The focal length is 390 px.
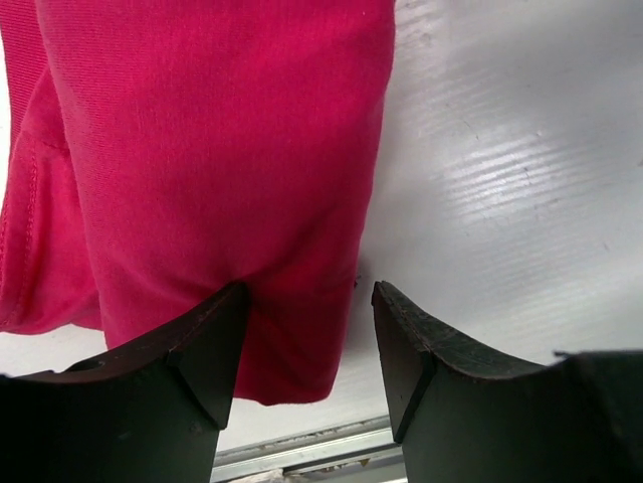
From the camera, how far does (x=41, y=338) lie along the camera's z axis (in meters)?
0.182

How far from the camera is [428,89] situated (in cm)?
13.3

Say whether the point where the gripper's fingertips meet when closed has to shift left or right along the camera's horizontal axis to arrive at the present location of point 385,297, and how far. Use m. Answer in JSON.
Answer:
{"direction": "right", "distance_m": 0.025}

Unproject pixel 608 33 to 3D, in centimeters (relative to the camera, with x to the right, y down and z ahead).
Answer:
(9.0, -6.7, 12.3)

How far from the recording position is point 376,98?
111 millimetres

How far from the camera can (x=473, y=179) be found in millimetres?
142

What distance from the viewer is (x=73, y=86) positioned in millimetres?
108

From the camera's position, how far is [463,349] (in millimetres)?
82

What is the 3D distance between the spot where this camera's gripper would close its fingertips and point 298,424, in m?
0.076

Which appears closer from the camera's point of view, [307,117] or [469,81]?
[307,117]

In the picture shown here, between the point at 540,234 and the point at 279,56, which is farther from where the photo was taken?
the point at 540,234

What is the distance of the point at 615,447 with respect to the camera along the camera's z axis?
0.032 metres

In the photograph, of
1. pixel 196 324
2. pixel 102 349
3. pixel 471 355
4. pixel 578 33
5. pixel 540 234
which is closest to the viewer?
pixel 471 355

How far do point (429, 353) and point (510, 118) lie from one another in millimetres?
96

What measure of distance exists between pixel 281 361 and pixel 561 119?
131mm

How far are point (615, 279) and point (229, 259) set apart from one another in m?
0.145

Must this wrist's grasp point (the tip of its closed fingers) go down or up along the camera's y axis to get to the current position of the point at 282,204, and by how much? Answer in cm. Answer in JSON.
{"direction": "up", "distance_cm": 2.9}

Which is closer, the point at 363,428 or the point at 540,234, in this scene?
the point at 540,234

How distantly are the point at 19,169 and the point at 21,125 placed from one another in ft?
0.054

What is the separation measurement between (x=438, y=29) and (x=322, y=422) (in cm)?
16.7

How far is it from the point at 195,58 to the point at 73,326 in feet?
0.458

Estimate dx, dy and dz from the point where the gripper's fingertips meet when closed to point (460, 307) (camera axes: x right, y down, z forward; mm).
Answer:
(61, 8, 10)

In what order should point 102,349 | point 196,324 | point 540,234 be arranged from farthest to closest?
point 102,349, point 540,234, point 196,324

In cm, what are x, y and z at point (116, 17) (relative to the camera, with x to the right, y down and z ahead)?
(-5.4, -6.0, 10.1)

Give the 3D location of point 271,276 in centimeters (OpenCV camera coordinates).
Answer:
(-1.8, 1.0, 13.4)

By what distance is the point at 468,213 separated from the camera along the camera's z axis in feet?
0.480

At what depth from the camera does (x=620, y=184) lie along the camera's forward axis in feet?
0.453
